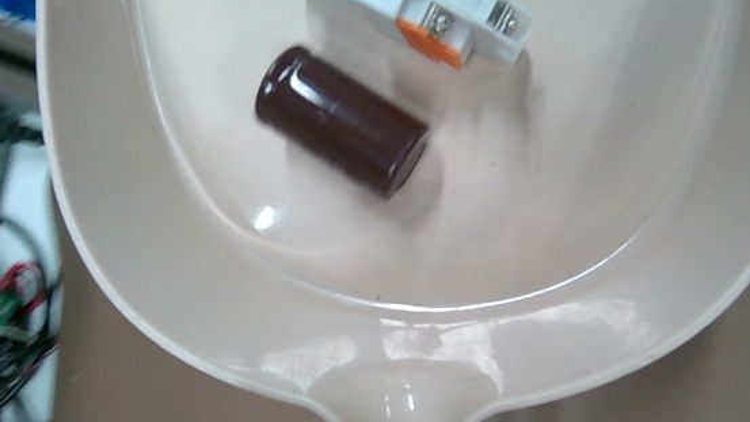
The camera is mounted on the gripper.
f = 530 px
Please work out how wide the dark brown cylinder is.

0.030 m

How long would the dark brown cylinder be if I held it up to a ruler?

0.065 m

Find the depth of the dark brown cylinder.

0.195 m

